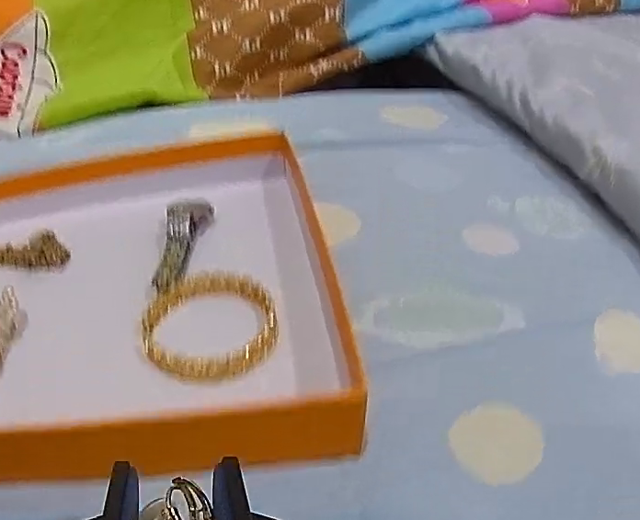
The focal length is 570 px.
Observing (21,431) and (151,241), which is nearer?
(21,431)

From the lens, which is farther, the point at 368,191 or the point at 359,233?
the point at 368,191

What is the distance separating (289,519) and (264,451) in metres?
0.023

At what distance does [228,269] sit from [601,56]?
398 mm

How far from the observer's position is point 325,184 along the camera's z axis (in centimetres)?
33.6

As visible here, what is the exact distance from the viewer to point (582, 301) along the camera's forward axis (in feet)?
0.810

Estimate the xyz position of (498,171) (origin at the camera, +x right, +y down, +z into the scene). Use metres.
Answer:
(0.116, -0.058, 0.350)

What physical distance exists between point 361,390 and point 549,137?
0.263 m

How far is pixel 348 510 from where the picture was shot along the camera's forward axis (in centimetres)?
16.6

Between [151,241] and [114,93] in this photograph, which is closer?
[151,241]

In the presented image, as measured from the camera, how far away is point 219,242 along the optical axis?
0.290 meters

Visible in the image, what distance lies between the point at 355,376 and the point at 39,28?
468 mm

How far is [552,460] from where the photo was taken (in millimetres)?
180

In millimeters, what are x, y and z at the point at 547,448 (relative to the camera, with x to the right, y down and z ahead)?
(84, 62, 184)

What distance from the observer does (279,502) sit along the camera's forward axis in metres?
0.168

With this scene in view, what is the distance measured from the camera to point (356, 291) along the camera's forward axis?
0.256 m

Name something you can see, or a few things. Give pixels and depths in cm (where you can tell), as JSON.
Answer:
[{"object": "gold pearl earring", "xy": [188, 518], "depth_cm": 12.2}, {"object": "orange tray", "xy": [101, 454]}, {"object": "gold chain", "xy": [23, 252]}, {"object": "gold bangle", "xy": [209, 325]}, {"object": "watch", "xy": [181, 243], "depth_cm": 27.9}]

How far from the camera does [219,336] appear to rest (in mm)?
232
